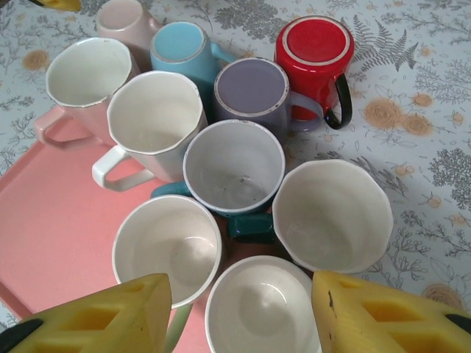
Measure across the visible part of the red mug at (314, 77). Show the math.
True size: about 12.2 cm
Opposite edges: (314, 15), (314, 129)
Size in pixels = 129 - 15 = 114 px
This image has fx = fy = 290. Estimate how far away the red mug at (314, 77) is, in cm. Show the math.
Depth = focal length * true size / size in pixels = 290 * 12.2 / 114 = 31.0 cm
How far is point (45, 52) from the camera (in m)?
0.439
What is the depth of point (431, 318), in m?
0.062
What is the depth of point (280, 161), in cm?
23.1
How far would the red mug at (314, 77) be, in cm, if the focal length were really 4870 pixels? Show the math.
Depth = focal length * true size / size in pixels = 4870 * 12.2 / 114 = 521.2 cm
